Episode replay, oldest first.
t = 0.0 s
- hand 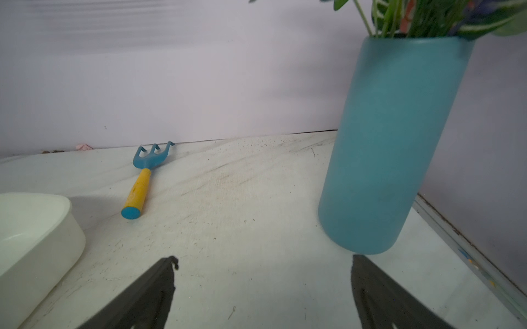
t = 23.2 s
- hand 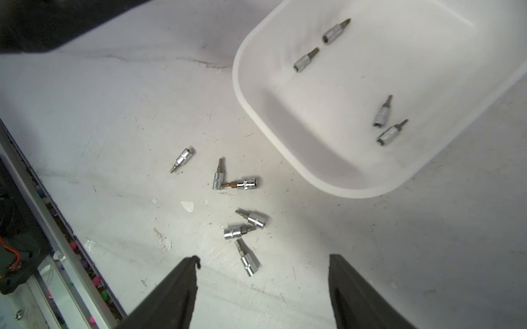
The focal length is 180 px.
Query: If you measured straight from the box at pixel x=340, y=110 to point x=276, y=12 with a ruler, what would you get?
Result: 108 mm
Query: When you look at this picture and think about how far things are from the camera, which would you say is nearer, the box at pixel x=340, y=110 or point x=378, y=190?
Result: point x=378, y=190
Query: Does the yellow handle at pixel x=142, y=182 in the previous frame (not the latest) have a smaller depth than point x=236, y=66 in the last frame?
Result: no
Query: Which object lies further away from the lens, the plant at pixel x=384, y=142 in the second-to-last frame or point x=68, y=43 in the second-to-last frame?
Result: point x=68, y=43 in the second-to-last frame
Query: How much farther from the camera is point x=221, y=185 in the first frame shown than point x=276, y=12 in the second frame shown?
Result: 179 mm
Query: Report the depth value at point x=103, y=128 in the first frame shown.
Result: 444 mm
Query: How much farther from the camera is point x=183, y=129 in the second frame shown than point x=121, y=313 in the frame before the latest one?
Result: 176 mm
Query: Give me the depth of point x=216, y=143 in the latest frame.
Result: 225 mm
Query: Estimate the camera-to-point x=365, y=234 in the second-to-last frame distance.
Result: 207 mm
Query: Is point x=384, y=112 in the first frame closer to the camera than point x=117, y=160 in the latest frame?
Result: yes
